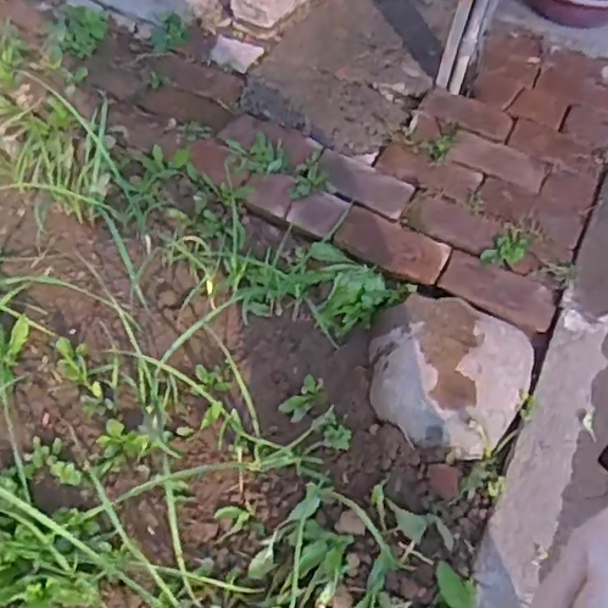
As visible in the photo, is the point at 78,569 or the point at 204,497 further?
the point at 204,497

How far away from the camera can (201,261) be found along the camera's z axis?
149.4 cm

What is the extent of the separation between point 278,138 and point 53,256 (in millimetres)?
575

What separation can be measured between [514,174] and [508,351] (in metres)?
0.488

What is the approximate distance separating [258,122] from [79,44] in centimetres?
56.6

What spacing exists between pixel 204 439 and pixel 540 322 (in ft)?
2.321

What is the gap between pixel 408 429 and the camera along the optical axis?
1.296 meters

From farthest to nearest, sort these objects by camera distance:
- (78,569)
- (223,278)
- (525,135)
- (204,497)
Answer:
(525,135) > (223,278) > (204,497) > (78,569)

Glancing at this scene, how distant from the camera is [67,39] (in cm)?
184.6

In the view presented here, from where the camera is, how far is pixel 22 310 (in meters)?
1.474

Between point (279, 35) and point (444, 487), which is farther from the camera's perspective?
point (279, 35)

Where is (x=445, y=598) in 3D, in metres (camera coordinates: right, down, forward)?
(0.222, 0.463, 1.139)

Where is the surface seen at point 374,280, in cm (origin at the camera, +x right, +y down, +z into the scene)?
(14.7, -4.9, 149.8)

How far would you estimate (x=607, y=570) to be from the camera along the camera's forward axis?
41.6cm

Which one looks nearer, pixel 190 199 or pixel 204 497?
pixel 204 497

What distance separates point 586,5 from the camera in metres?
1.928

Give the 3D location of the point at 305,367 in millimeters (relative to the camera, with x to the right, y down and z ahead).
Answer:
(2, 126, 1436)

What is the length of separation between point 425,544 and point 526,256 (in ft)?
2.159

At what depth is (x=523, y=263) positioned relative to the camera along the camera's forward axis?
152.1 cm

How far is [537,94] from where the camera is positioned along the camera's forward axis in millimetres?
1802

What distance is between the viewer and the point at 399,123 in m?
1.720

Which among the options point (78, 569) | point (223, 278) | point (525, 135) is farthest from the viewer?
point (525, 135)

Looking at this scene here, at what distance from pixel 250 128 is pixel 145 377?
684mm
